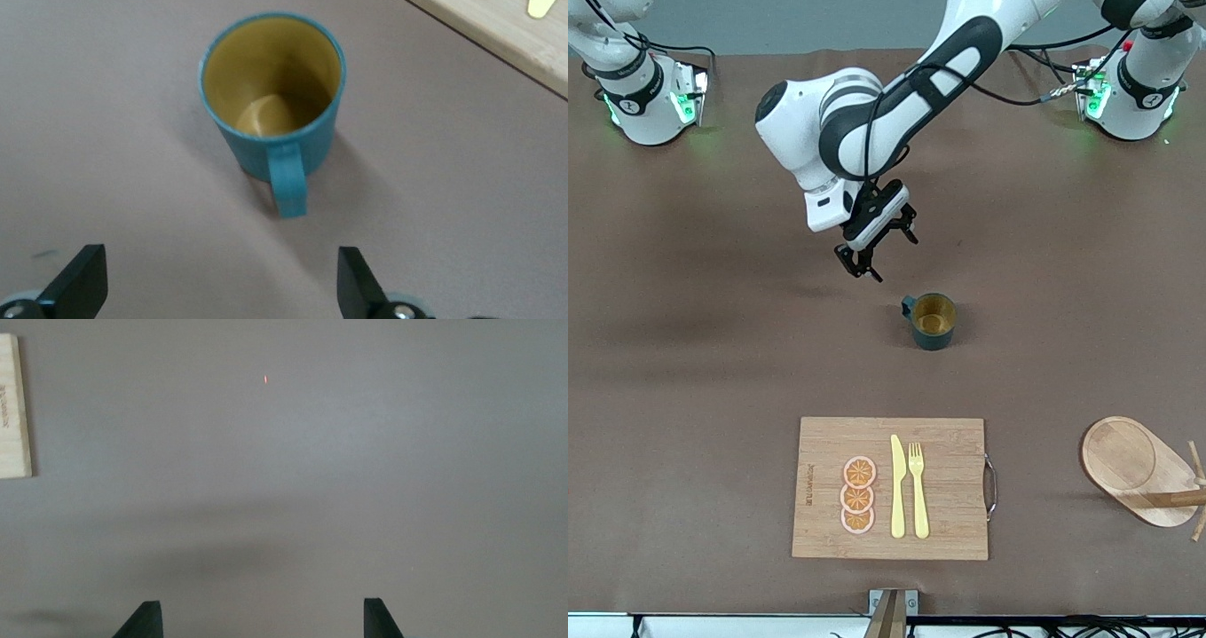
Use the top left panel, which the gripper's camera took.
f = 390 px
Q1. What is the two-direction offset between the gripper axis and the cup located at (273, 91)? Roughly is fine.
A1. right: 31 millimeters; up: 72 millimeters

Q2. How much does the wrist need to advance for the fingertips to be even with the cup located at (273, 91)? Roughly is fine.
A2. about 157 millimeters

